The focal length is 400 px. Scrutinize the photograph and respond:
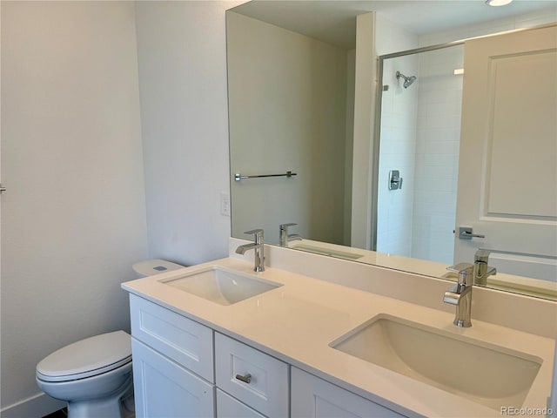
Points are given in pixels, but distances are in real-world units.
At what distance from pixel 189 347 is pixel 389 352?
2.08ft

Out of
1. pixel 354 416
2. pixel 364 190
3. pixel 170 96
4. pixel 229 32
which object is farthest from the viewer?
pixel 170 96

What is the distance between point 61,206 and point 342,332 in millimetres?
1727

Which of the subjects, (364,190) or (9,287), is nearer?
(364,190)

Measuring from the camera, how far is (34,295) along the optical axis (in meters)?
2.06

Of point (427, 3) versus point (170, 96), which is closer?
point (427, 3)

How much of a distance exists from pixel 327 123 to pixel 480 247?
2.43ft

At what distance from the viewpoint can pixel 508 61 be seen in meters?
1.13

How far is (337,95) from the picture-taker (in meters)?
1.55

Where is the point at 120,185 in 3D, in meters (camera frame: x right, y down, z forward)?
(-0.94, -0.14, 2.35)

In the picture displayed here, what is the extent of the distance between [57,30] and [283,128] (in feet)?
4.28

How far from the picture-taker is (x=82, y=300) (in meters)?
2.25

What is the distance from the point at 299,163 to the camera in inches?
69.6

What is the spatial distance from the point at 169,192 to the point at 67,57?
87 cm

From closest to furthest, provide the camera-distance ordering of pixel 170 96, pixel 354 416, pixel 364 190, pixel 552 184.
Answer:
pixel 354 416, pixel 552 184, pixel 364 190, pixel 170 96

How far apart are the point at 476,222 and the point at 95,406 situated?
1.84 m

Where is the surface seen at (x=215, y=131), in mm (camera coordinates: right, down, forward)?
(-313, -382, 1962)

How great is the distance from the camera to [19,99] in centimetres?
193

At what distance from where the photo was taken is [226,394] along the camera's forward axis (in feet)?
3.86

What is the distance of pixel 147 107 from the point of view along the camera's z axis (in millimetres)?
2346

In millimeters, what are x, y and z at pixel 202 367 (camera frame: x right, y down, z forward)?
(-240, 499, 1248)

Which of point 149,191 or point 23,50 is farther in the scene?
point 149,191

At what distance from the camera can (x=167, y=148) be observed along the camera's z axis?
7.36 ft
